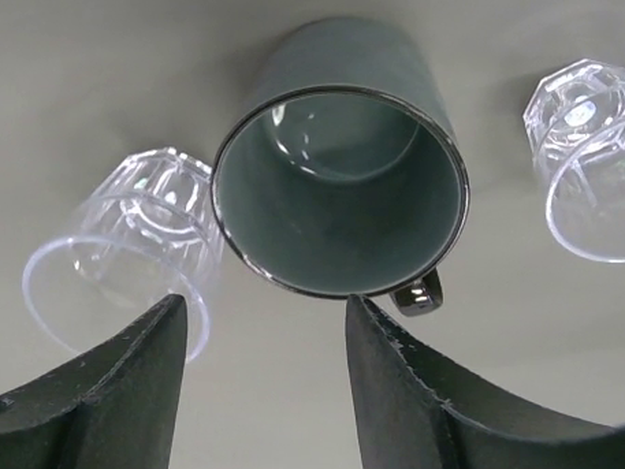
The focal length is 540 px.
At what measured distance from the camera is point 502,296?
0.32m

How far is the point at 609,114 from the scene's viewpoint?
9.76 inches

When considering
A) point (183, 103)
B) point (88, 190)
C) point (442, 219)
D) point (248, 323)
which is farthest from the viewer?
point (248, 323)

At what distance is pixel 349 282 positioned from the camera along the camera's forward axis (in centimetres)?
21.4

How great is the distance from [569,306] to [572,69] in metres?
0.15

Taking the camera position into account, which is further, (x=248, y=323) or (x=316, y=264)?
(x=248, y=323)

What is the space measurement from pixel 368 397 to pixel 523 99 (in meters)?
0.19

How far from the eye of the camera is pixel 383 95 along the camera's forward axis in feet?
0.53

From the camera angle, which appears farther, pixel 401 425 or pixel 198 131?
pixel 198 131

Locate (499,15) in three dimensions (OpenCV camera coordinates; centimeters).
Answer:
(7.9, -9.3, 23.0)

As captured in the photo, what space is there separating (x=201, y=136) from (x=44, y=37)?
0.09 meters

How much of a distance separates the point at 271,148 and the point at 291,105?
23mm

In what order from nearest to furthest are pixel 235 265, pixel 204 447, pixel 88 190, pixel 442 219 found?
pixel 442 219 → pixel 88 190 → pixel 235 265 → pixel 204 447

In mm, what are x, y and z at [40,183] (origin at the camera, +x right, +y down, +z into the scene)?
(-158, -29, 300)

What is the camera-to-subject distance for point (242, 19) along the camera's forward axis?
23.7 cm

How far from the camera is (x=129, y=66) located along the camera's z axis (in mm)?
254

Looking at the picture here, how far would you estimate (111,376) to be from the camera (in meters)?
0.09

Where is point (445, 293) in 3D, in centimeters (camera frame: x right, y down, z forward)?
(7.9, 3.5, 32.6)

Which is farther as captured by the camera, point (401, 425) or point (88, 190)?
point (88, 190)

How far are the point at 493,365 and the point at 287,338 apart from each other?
13.7cm

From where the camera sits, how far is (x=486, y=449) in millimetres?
55

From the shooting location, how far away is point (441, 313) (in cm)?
33.7

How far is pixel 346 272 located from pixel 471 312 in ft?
0.48
